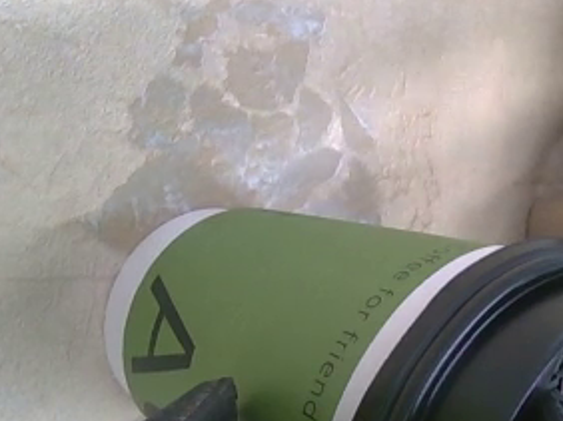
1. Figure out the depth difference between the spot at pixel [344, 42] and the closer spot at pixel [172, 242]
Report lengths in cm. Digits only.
4.3
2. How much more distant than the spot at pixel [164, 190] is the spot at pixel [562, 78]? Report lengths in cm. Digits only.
11.2
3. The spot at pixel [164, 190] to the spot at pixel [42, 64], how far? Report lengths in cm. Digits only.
4.4
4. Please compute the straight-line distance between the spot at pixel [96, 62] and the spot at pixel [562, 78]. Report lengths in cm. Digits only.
21.0
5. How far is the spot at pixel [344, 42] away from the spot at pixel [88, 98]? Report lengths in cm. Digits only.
8.3
